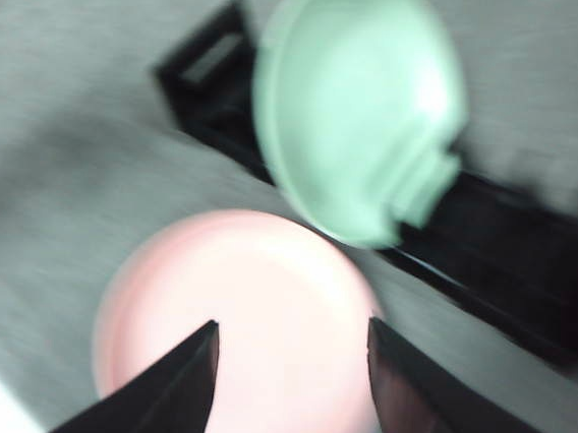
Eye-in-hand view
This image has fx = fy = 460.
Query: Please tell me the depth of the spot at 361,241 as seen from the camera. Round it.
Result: 0.35 m
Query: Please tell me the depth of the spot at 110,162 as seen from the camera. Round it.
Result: 0.46 m
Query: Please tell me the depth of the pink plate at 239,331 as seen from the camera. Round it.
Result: 0.36 m
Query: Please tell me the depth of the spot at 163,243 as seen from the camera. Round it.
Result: 0.38 m
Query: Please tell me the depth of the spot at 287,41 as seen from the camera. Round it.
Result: 0.32 m
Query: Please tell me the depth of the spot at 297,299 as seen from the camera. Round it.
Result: 0.37 m
